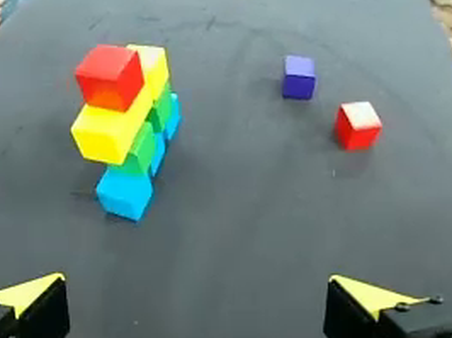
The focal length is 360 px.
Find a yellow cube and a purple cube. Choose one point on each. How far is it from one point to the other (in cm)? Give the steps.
Yellow cube: at (104, 133), depth ≈ 21.4 cm
Purple cube: at (298, 87), depth ≈ 33.2 cm
Offset across the image ≈ 16.3 cm
Depth offset = 33.2 - 21.4 = 11.8 cm
Distance = √(offset across the image² + depth offset²) = √(16.3² + 11.8²) = 20.1 cm
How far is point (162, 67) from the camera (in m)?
0.27
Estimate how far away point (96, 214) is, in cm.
27.9
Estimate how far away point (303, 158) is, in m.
0.30
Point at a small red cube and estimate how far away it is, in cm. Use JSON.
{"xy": [357, 126], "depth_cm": 28.0}
